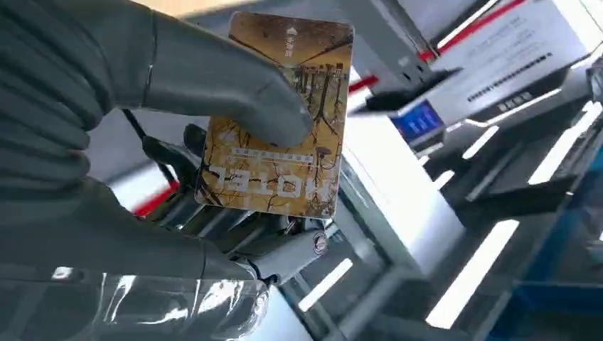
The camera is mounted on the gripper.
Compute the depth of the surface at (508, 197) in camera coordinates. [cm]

About 374 cm.

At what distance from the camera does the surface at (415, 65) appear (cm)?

About 138 cm.

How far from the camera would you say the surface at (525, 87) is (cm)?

About 601 cm.

